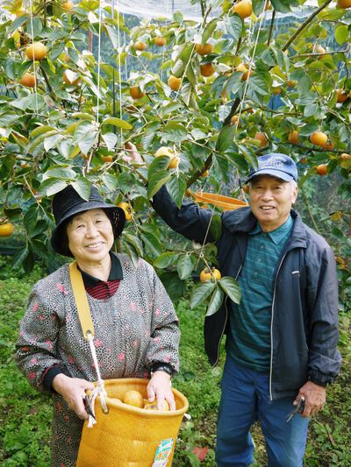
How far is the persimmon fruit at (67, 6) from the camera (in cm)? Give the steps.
Opposite edges: (61, 6), (73, 6)
Actual size ≈ 4.0 cm
Apparent size = 73 - 61 = 12 px
Focal length ≈ 480 px
Distance = focal length * actual size / apparent size = 480 * 4.0 / 12 = 160.0 cm
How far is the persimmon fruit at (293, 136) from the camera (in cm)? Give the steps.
Opposite edges: (293, 130), (293, 144)
Actual size ≈ 6.2 cm
Apparent size = 144 - 130 = 14 px
Distance = focal length * actual size / apparent size = 480 * 6.2 / 14 = 212.6 cm
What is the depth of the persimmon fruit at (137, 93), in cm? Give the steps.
Opposite edges: (129, 93), (143, 93)
Actual size ≈ 5.5 cm
Apparent size = 143 - 129 = 14 px
Distance = focal length * actual size / apparent size = 480 * 5.5 / 14 = 188.6 cm
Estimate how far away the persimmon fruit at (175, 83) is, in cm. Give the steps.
Opposite edges: (173, 75), (173, 91)
Actual size ≈ 5.4 cm
Apparent size = 91 - 75 = 16 px
Distance = focal length * actual size / apparent size = 480 * 5.4 / 16 = 162.0 cm
